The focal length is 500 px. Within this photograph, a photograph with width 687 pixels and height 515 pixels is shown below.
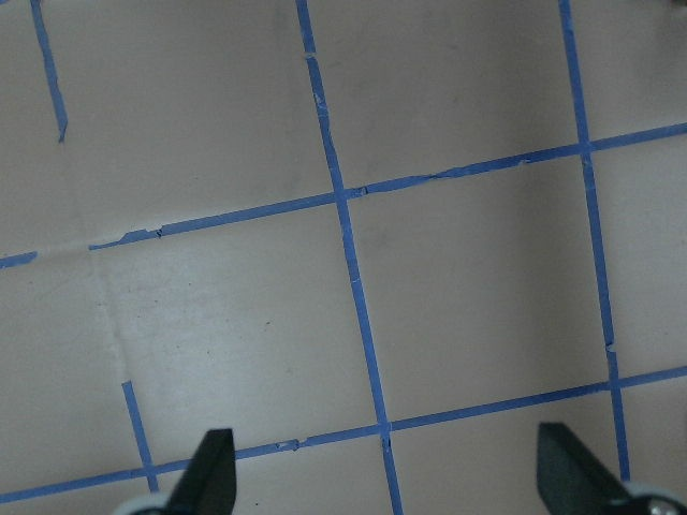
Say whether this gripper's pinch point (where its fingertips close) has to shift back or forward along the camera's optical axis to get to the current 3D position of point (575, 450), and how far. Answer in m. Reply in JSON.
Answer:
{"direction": "back", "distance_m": 0.034}

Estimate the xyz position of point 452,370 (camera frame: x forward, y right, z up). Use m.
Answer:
(0.503, 0.109, -0.113)

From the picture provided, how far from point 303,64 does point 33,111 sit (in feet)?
0.843

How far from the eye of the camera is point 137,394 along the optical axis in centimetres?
50.4

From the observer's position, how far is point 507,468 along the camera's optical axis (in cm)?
51.8

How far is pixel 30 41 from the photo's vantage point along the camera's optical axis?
45.7cm

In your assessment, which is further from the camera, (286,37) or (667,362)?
(667,362)

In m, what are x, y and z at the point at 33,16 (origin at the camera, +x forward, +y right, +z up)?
(0.454, -0.285, 0.223)

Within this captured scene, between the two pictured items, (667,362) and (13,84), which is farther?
(667,362)

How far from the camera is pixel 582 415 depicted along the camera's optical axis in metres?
0.510

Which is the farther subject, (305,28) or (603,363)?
(603,363)

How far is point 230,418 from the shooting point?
50.8cm

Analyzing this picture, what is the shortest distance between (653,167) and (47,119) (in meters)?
0.577

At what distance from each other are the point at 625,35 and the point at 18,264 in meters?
0.616

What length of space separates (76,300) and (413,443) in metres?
0.368

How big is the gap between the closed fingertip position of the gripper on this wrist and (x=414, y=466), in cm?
39.5

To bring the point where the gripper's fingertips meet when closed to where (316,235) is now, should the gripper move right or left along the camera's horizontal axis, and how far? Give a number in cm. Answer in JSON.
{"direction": "left", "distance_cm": 4.0}

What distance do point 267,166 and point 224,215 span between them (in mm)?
62

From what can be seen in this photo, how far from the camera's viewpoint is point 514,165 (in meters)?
0.475

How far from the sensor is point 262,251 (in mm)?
486

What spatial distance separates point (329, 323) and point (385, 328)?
0.187ft

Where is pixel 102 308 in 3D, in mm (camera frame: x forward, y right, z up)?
(492, -239, -49)

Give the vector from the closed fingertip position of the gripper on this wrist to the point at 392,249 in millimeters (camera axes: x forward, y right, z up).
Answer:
(326, 34, 67)

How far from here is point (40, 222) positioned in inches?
18.93

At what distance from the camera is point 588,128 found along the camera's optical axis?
470 mm
